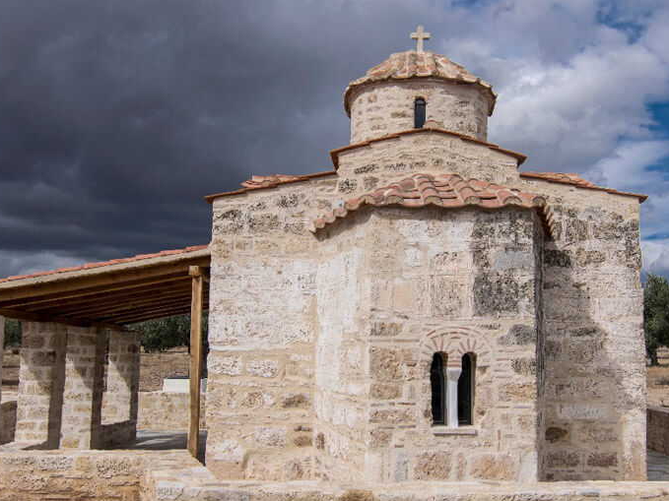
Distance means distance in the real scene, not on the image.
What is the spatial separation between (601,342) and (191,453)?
16.8 ft

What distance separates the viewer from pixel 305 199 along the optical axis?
803 centimetres

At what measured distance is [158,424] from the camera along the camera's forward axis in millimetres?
15588

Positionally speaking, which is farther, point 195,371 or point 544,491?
point 195,371

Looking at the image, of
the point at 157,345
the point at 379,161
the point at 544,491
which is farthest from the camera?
the point at 157,345

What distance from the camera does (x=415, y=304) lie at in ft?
20.2

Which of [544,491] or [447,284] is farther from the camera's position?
[447,284]

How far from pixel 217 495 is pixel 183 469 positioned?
151cm

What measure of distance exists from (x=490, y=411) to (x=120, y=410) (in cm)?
927

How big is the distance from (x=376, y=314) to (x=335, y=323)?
90cm

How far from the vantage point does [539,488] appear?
4.75 meters

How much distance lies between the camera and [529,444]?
5.99m

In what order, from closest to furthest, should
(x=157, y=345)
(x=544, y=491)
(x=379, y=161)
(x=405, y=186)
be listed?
(x=544, y=491) < (x=405, y=186) < (x=379, y=161) < (x=157, y=345)

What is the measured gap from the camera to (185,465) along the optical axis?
21.5 feet

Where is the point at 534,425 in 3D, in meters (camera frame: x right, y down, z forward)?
(1.92, 1.69, 6.02)

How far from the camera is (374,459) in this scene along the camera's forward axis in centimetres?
594

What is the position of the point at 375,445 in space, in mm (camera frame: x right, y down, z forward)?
(390, 1825, 5959)

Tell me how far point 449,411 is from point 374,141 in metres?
3.57

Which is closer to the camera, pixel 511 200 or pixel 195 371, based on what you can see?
pixel 511 200

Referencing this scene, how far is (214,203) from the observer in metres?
8.15

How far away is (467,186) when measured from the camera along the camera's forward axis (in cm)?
672

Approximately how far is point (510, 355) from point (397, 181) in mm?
2501

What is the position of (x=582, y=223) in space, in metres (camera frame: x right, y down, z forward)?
(3.12, -0.34, 7.90)
